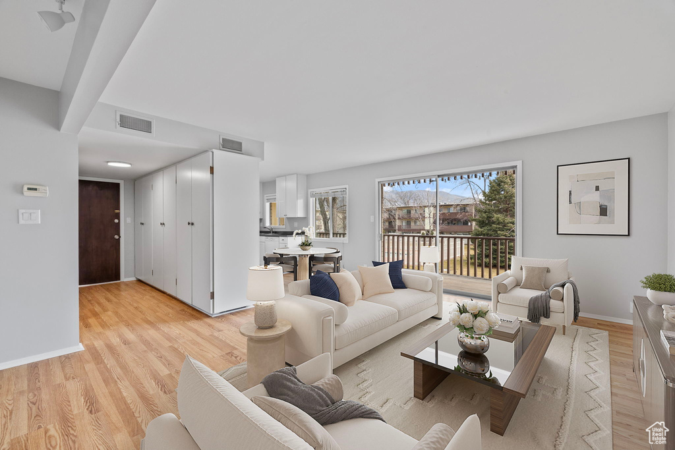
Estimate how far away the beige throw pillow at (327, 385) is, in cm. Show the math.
Edge pixels: (317, 381), (342, 399)
Physical size: about 14.2 cm
Size in pixels = sqrt((342 - 317)^2 + (399 - 381)^2) = 31 px
Focal length: about 300 px
Depth = focal length * physical size / size in pixels = 300 * 14.2 / 31 = 137.4 cm
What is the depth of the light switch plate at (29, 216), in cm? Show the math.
Edge pixels: (18, 216), (40, 216)
Physical size: about 19.8 cm
Size in pixels = 40 - 18 = 22 px
Depth = focal length * physical size / size in pixels = 300 * 19.8 / 22 = 270.0 cm
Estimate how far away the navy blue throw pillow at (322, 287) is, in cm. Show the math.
Edge pixels: (315, 271), (339, 301)
Physical size: about 35.9 cm
Size in pixels = sqrt((339 - 315)^2 + (301 - 271)^2) = 38 px
Depth = focal length * physical size / size in pixels = 300 * 35.9 / 38 = 283.4 cm
